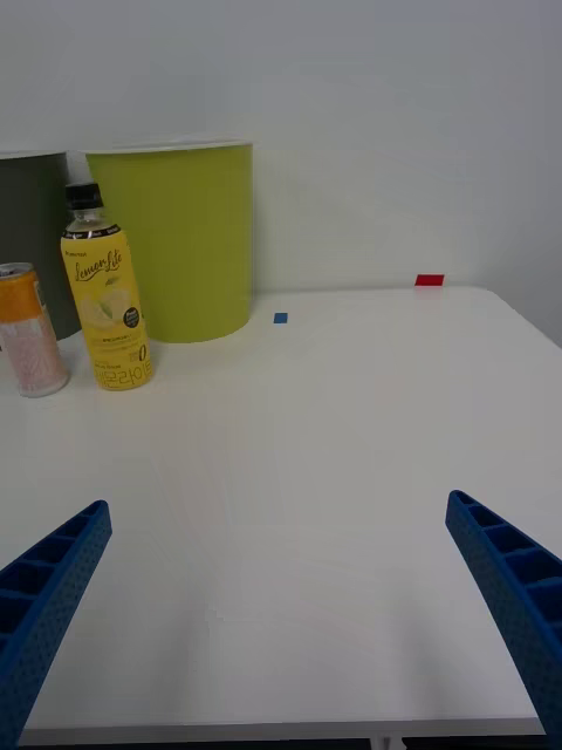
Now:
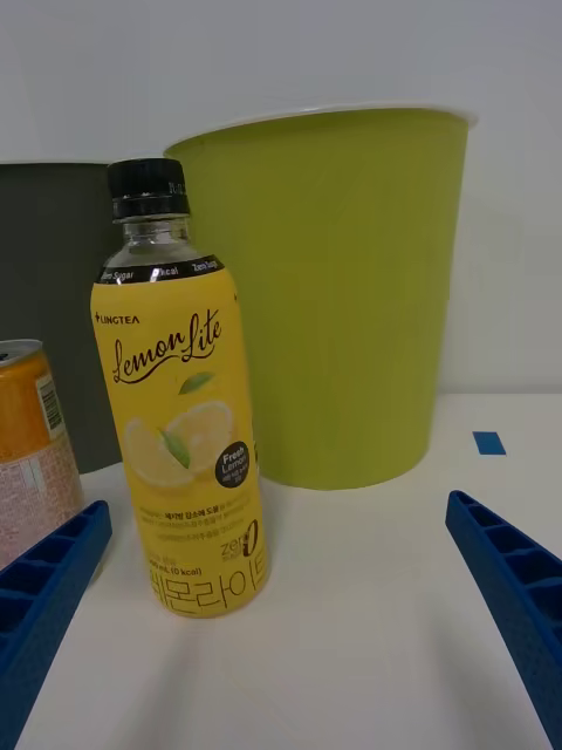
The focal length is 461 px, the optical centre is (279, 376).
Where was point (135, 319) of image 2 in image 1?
[84, 254]
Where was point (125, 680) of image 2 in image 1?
[91, 409]
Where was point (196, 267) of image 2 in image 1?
[108, 231]
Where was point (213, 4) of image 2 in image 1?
[98, 32]
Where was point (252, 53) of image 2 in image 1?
[128, 68]
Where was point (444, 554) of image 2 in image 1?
[237, 362]
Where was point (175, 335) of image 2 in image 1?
[101, 260]
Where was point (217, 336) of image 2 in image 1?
[120, 261]
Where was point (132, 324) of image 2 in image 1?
[83, 256]
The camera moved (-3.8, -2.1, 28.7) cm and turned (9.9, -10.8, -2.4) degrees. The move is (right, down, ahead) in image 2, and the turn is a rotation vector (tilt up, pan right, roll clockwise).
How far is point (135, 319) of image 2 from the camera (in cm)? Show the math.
Same point in image 1: (84, 254)
Lens distortion: small
With the camera's turn undone = (84, 254) rotated by (-9.9, 10.8, 2.4) degrees = (187, 335)
Disparity in x = 187 - 135 = 52 px
Pixels from centre = 187 - 279 = -92 px
Depth = (focal length × move right - pixels from centre × move ahead) / disparity = (461 × (-3.8) - (-92) × 28.7) / 52 = (-1751.8 - (-2640.4)) / 52 = 888.6 / 52 = 17.1 cm
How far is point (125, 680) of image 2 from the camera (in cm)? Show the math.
Same point in image 1: (91, 409)
Lens distortion: small
With the camera's turn undone = (91, 409) rotated by (-9.9, 10.8, 2.4) degrees = (180, 481)
Disparity in y = 481 - 680 = -199 px
Pixels from centre = 481 - 376 = 105 px
Depth = (focal length × move down - pixels from centre × move ahead) / disparity = (461 × (-2.1) - 105 × 28.7) / (-199) = (-968.1 - 3013.5) / (-199) = -3981.6 / (-199) = 20.0 cm
